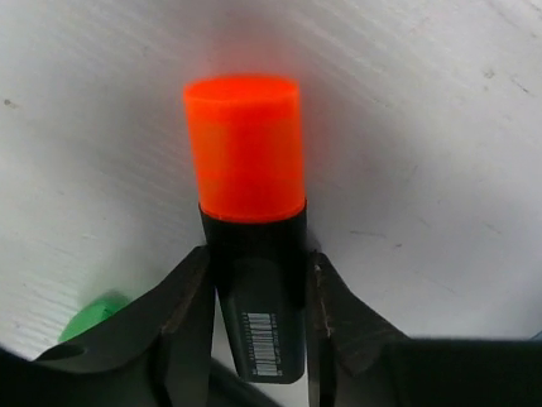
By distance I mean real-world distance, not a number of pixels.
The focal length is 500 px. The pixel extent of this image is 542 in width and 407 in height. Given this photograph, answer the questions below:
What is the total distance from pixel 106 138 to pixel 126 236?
32 millimetres

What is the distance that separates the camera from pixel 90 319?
0.507ft

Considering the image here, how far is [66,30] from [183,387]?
82 mm

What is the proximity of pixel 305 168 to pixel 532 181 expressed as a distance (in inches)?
2.43

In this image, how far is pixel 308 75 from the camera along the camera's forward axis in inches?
4.61

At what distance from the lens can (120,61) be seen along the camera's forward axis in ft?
0.383

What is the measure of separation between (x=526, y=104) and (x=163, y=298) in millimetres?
97

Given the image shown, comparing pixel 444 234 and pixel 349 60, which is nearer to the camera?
pixel 349 60

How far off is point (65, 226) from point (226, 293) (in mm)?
52

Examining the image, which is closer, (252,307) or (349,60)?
(349,60)

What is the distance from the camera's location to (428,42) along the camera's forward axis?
0.366 feet

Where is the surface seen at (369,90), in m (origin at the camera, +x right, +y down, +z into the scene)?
(0.024, -0.027, 0.119)

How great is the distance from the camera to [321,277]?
4.61 inches

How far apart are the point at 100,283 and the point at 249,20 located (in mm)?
96

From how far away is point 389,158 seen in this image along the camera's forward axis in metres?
0.129

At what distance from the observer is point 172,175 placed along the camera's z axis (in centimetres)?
13.4

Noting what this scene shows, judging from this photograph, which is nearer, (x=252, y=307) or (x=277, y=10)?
(x=277, y=10)

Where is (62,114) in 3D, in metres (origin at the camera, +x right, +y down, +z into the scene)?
(-0.052, -0.022, 0.125)

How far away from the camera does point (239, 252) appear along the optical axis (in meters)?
0.128

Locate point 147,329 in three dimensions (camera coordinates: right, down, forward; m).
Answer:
(-0.021, 0.022, 0.086)

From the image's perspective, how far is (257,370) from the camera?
158 millimetres
